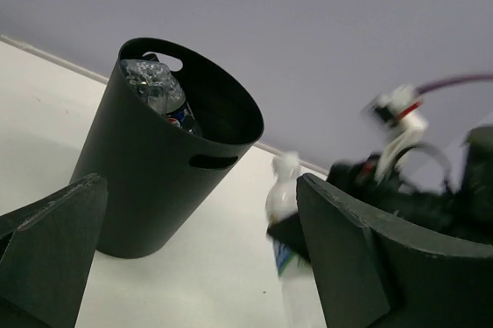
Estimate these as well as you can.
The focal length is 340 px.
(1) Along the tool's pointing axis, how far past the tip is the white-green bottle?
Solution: about 1.0 centimeters
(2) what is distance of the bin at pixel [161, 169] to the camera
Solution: about 36.1 centimeters
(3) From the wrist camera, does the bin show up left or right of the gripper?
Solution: left
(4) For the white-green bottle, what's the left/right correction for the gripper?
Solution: right by 9.4 centimeters
